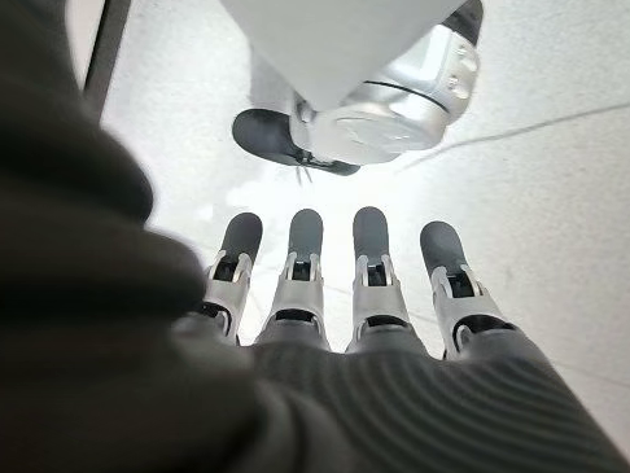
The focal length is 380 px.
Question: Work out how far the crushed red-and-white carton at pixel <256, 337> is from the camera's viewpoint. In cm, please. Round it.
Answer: The camera can't see the crushed red-and-white carton from here.

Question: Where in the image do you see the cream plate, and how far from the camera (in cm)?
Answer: This photo doesn't show any cream plate.

